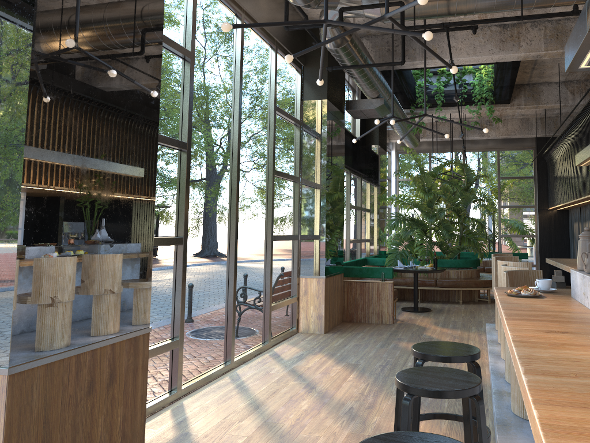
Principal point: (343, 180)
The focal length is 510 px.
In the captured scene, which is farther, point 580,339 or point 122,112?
point 122,112

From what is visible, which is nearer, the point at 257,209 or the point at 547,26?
the point at 257,209

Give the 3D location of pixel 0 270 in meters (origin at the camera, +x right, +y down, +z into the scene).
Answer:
(-1.58, 0.41, 2.36)

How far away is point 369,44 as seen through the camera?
8011mm

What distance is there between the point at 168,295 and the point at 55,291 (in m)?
1.73

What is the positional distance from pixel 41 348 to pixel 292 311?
15.6ft

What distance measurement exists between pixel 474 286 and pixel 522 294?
7443mm

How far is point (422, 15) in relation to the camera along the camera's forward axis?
5065 mm

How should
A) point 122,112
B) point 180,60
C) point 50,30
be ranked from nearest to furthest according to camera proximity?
point 50,30 < point 122,112 < point 180,60

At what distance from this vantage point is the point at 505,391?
4.05 metres

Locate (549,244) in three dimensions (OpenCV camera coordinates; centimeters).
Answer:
(558, 174, 1384)

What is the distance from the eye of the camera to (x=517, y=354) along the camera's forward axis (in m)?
1.48

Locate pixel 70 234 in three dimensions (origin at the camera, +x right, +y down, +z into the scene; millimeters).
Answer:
(-1419, 279, 2652)

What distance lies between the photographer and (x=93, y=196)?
2816 millimetres

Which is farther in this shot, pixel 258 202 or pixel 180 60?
pixel 258 202

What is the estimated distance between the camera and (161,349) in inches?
159

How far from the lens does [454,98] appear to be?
6928 mm

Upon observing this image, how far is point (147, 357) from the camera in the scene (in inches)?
128

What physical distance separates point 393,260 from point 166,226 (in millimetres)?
6923

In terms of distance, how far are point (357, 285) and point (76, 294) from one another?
18.4ft

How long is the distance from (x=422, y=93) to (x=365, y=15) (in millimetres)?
5139

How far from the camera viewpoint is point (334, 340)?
658 centimetres

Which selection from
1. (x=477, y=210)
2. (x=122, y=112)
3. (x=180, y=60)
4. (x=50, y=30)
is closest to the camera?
(x=50, y=30)
